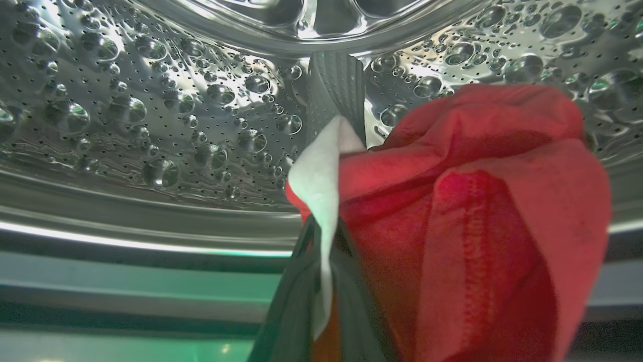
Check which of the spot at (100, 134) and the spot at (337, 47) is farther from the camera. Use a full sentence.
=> When the spot at (100, 134) and the spot at (337, 47) are compared by camera distance, the farther is the spot at (337, 47).
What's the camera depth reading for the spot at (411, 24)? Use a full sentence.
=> The distance from the camera to the spot at (411, 24) is 24.0cm.
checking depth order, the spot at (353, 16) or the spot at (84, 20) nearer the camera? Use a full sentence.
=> In the comparison between the spot at (353, 16) and the spot at (84, 20), the closer to the camera is the spot at (84, 20).
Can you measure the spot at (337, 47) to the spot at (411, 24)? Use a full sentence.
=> The distance of the spot at (337, 47) from the spot at (411, 24) is about 7.8cm.
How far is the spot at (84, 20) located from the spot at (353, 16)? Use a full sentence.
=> distance from the spot at (84, 20) to the spot at (353, 16) is roughly 24.2cm
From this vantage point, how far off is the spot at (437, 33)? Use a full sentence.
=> The distance between the lens and the spot at (437, 33) is 23.4cm.
